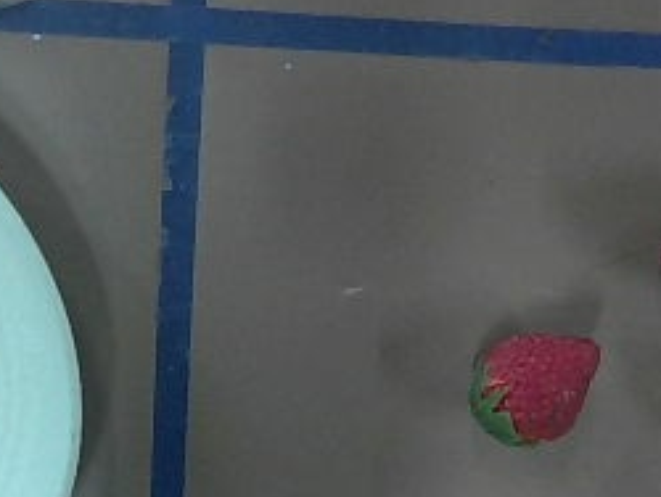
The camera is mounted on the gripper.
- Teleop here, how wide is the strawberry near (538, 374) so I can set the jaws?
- 32 millimetres.
